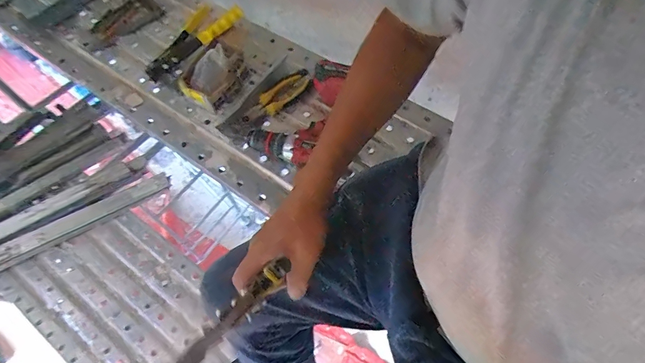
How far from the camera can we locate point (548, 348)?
0.840ft

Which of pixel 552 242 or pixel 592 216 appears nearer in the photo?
pixel 592 216

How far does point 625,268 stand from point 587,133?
0.240ft

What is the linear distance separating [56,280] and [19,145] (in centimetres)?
52.4

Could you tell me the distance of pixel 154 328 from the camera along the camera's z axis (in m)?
0.91

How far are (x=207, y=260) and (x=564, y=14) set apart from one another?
261.3cm

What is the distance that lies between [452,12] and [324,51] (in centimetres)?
67.3

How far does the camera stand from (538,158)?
0.724 feet

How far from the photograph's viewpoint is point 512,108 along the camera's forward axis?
23.5cm

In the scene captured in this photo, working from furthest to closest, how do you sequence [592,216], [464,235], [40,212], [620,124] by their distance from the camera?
[40,212] → [464,235] → [592,216] → [620,124]

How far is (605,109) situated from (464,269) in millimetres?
177

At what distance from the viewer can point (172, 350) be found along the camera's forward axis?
896mm

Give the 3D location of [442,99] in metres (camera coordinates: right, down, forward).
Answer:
(0.154, -0.104, 0.461)

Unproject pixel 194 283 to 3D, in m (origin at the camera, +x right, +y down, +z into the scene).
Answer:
(-0.344, 0.272, 0.967)

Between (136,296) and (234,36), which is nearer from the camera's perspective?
(234,36)

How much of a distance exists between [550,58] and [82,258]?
115.1 cm

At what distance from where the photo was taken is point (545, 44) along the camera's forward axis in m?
0.21

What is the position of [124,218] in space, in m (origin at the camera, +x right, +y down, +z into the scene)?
(-0.568, 0.105, 1.034)

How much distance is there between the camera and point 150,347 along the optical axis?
893mm

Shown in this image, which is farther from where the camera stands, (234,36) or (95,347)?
(95,347)

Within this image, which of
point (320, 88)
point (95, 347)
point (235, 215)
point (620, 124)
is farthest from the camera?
point (235, 215)

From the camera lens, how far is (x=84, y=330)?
3.058 ft

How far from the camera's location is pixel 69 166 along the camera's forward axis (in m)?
1.11
